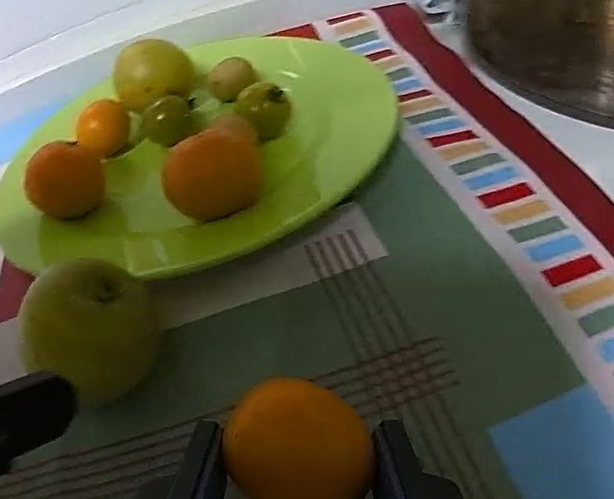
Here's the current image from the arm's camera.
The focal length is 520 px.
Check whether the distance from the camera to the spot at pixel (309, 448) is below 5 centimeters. No
